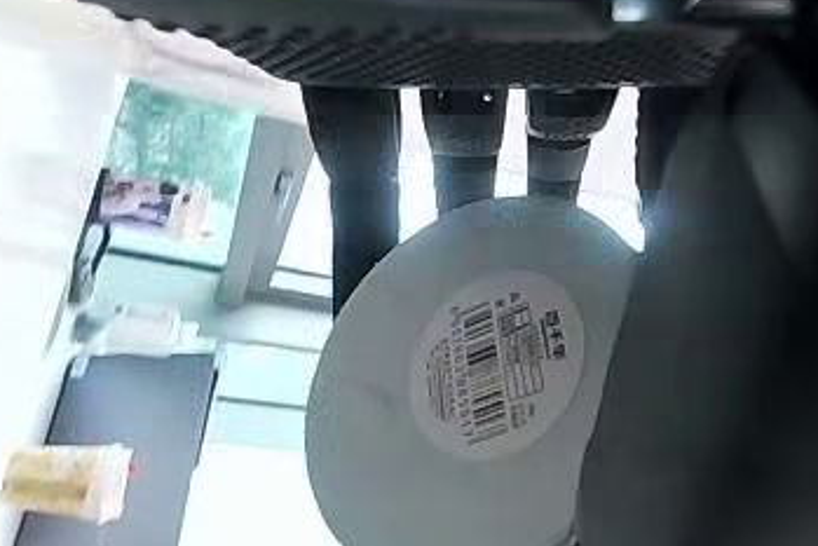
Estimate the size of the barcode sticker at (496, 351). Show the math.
Physical size ≈ 3.1 cm
Opposite edges: (496, 275), (496, 458)
Apparent size = 458 − 275 = 183 px
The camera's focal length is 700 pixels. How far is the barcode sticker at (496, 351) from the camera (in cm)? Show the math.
Depth = focal length × physical size ÷ apparent size = 700 × 3.1 ÷ 183 = 11.9 cm
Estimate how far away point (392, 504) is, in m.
0.11
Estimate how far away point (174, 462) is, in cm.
111.0
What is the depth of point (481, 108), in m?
0.14
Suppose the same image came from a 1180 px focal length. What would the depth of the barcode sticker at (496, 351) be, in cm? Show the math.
Depth = focal length × physical size ÷ apparent size = 1180 × 3.1 ÷ 183 = 20.0 cm
